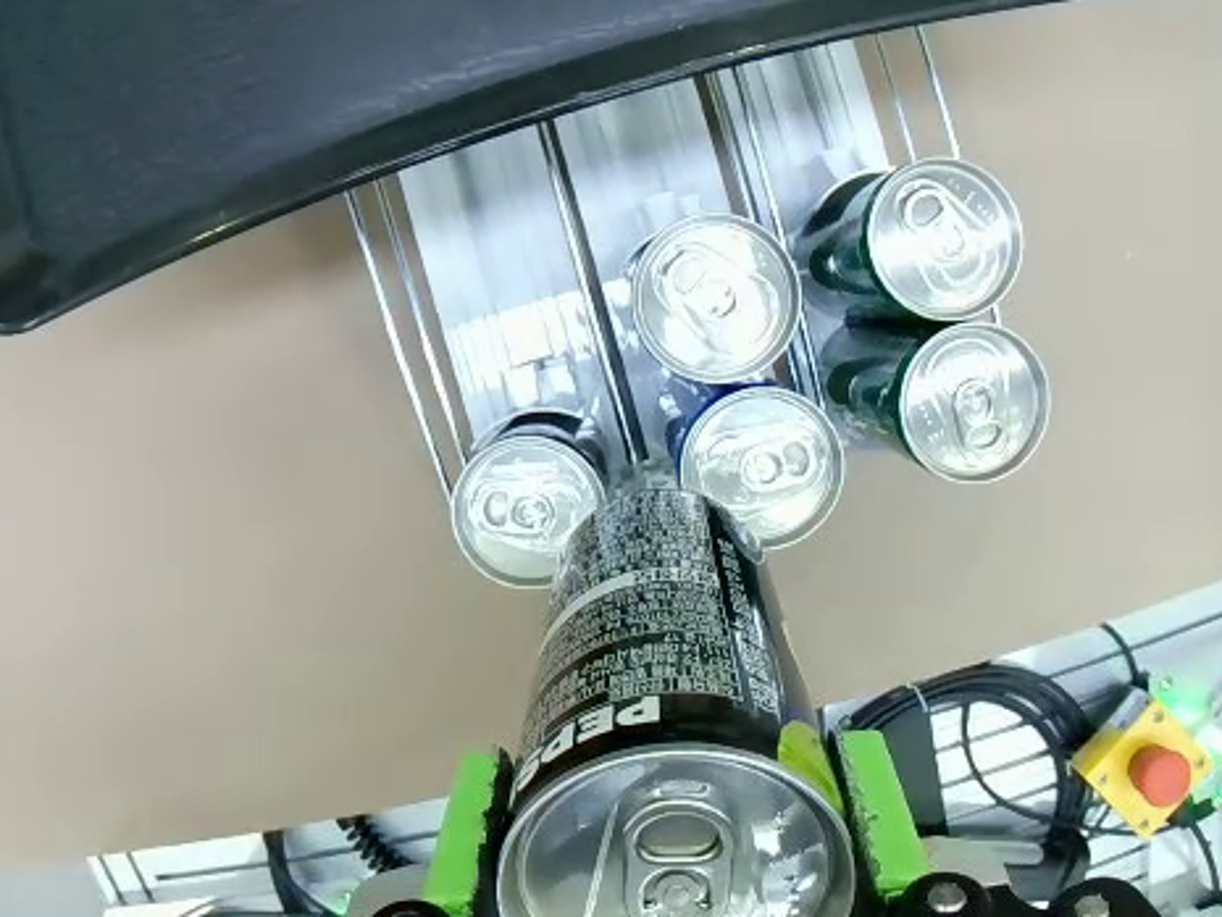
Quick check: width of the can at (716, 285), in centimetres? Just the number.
5.1
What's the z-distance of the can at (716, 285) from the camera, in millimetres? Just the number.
281
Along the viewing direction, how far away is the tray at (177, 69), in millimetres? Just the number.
250
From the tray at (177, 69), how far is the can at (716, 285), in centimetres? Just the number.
18.2
